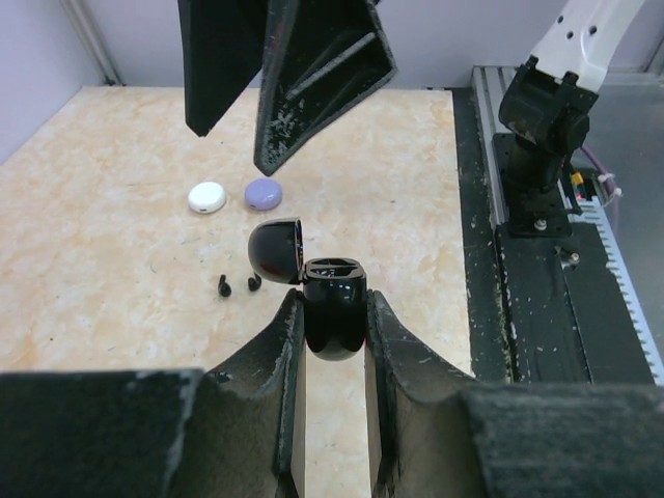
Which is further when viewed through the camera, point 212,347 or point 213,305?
point 213,305

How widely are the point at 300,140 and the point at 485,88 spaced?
0.606 m

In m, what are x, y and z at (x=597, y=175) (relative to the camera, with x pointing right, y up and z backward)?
(0.342, 0.097, -0.528)

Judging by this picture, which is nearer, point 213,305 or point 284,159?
point 284,159

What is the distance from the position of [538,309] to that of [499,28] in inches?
20.26

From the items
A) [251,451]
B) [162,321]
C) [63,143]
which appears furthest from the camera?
[63,143]

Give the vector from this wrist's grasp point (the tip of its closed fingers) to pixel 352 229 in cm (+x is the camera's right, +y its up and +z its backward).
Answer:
(1.7, 4.3, -35.0)

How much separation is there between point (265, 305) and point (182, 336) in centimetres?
9.0

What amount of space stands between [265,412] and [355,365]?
32.9 centimetres

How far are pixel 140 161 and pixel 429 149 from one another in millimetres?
435

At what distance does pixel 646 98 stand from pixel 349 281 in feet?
2.449

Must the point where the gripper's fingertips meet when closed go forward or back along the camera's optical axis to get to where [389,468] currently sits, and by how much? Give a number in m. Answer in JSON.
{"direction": "back", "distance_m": 0.062}

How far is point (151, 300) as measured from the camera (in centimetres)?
45.0

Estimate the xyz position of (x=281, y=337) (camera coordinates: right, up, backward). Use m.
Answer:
(-0.015, -0.023, -0.107)

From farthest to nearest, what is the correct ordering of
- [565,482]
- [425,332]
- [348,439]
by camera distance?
[425,332], [348,439], [565,482]

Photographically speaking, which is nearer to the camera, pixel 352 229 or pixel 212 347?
pixel 212 347

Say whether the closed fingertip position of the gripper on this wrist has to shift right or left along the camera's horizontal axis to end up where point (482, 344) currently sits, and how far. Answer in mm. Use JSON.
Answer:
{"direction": "right", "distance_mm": 144}

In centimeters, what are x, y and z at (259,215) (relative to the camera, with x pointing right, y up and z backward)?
(-10.0, 4.4, -52.5)

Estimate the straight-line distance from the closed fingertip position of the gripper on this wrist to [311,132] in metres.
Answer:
0.088

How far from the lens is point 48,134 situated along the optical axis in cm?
68.3

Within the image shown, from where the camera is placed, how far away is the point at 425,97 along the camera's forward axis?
683mm

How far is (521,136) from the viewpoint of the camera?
45.2 cm

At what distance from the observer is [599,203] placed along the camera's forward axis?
0.497 meters

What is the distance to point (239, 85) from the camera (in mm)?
237

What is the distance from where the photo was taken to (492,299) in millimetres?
438

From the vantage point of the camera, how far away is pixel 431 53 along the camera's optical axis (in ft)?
2.366

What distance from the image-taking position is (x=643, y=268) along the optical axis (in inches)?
17.04
